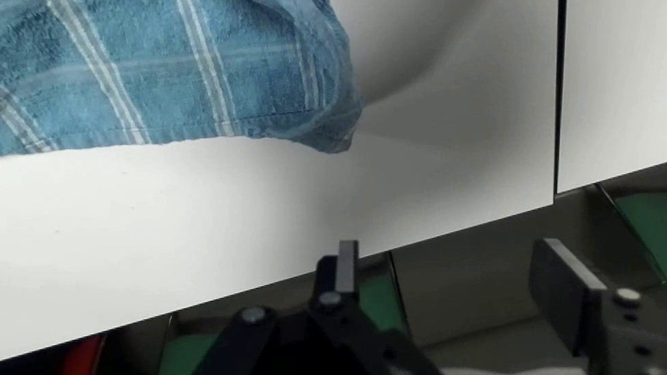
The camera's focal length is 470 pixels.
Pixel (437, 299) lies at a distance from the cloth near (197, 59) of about 928 mm.
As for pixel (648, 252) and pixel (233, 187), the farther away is pixel (648, 252).
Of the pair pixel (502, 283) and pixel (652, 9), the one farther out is pixel (502, 283).
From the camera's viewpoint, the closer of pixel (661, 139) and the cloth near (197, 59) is the cloth near (197, 59).
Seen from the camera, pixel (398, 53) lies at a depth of 285 mm.
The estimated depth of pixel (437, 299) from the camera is 1079 mm.
